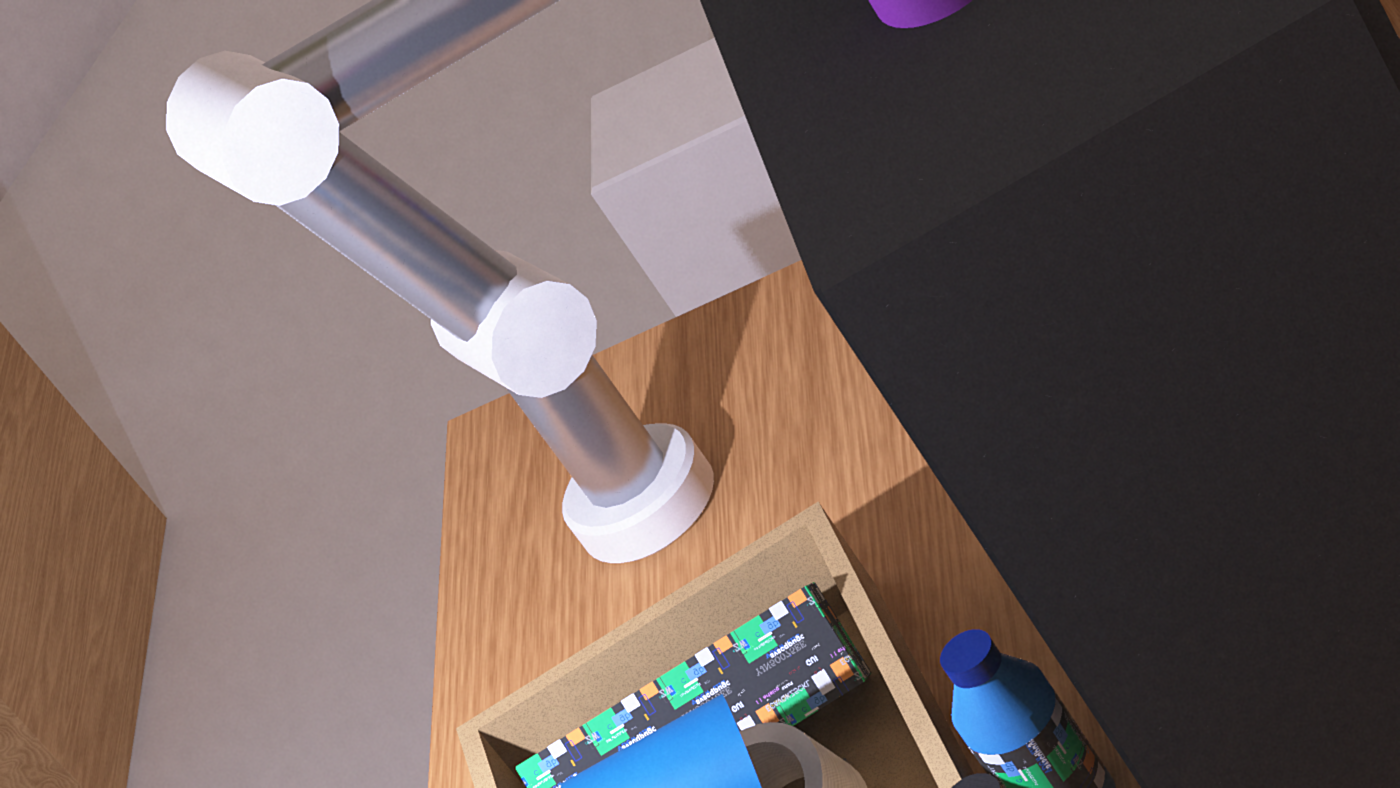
The surface at [878, 425] appears at a camera distance of 2.26 meters.
Measured from the camera, the closer of the box at [740, 667] and the surface at [509, 46] is the box at [740, 667].
Of the pair the surface at [1326, 654] and the surface at [615, 725], the one farther out is the surface at [615, 725].
From where the picture was taken, the surface at [785, 754] is about 1.99 meters away.
The image puts the bottle at [1016, 719] at a depth of 1.85 meters.
The depth at the surface at [311, 501] is 3.83 meters.
The surface at [698, 478] is at a depth of 2.28 meters.
